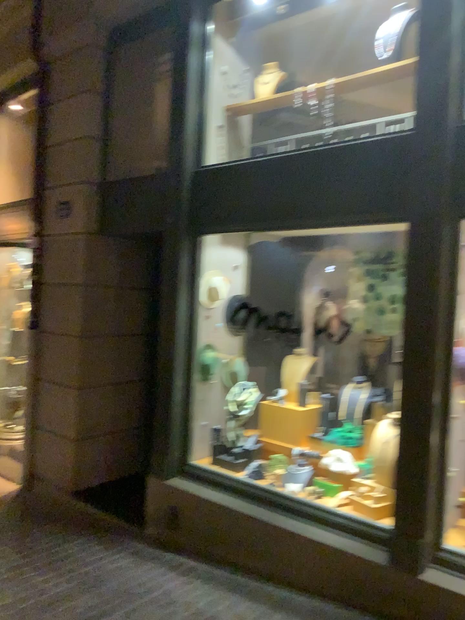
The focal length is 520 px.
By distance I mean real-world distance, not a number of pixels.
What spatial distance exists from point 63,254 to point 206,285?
1.52 m

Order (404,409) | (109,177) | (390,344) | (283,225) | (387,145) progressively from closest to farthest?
(404,409) < (387,145) < (283,225) < (390,344) < (109,177)

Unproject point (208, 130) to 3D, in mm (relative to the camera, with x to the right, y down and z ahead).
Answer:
(-184, -1363, 4078)

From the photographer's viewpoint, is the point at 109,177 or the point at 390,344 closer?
the point at 390,344

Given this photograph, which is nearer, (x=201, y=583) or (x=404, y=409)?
(x=404, y=409)

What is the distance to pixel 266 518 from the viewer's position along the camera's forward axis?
132 inches

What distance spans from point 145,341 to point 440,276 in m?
2.89

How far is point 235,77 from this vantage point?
439 centimetres

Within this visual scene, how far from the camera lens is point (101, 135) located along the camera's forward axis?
15.5 ft

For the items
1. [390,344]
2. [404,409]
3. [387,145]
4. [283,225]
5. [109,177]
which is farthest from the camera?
[109,177]

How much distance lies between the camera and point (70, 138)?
15.7ft

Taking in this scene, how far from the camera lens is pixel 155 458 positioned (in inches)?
161

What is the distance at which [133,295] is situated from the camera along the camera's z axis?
480 centimetres

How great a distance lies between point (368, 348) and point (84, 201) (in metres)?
2.88

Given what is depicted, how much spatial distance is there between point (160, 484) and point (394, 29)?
11.9ft

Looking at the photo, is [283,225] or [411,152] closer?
[411,152]

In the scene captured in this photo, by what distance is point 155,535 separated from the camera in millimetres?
3877

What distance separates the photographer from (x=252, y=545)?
3.39 m

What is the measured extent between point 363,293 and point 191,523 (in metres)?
2.38

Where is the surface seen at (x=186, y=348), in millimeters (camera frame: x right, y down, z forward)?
(-353, 356, 4035)

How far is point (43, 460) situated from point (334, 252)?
3378mm

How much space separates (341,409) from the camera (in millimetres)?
4039

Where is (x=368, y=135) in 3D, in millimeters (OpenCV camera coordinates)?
(825, -1012, 3115)
